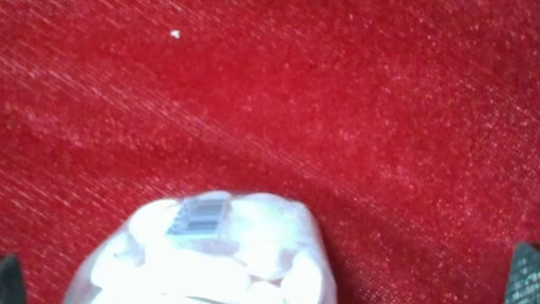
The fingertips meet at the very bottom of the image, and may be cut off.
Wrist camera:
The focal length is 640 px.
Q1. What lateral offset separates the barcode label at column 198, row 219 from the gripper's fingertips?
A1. left: 1.2cm

